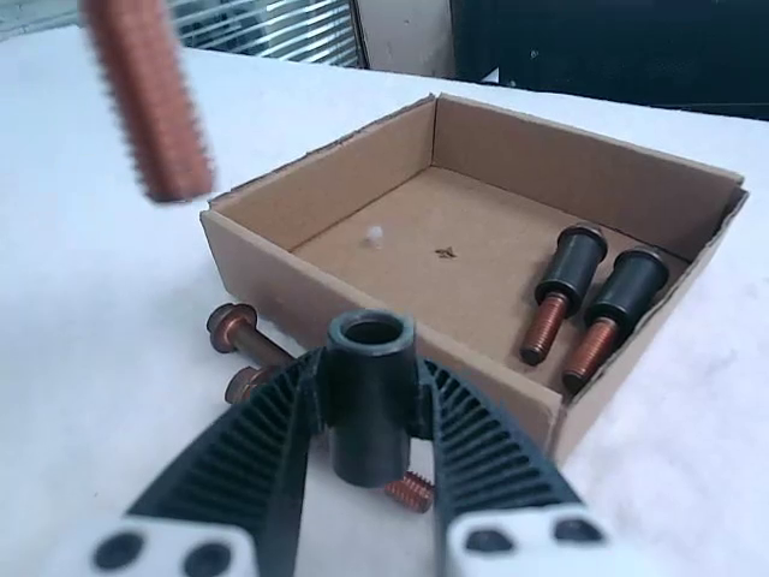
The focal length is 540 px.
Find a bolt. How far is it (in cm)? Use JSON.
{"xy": [559, 293], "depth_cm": 23.5}
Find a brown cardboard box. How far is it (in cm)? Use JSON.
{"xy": [476, 179], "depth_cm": 33.5}
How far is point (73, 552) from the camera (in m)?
0.07
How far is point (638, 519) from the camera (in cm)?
16.7
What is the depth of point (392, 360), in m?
0.12
